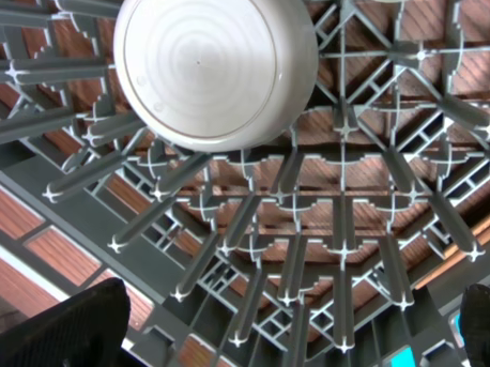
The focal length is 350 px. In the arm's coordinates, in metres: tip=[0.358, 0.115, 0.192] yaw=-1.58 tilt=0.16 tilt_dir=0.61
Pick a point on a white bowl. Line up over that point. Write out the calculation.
White bowl: pixel (217, 52)
Where the gripper would land: (318, 141)
Gap right in the picture ≈ -0.049 m
Gap up in the picture ≈ 0.065 m
Picture right, in the arm's axes = (cos(yaw), sin(yaw)) = (cos(-1.58), sin(-1.58)) = (-0.009, -1.000)
Picture up, in the arm's axes = (-sin(yaw), cos(yaw)) = (1.000, -0.009)
Move = gap right × picture right + gap up × picture up = -0.049 × (-0.009, -1.000) + 0.065 × (1.000, -0.009) = (0.065, 0.048) m
New position = tip + move = (0.358, 0.115) + (0.065, 0.048) = (0.423, 0.163) m
Length of the move = √(0.065² + 0.048²) = 0.081 m
Lined up before moving (within 0.02 m)? 0.081 ≥ 0.02, so no
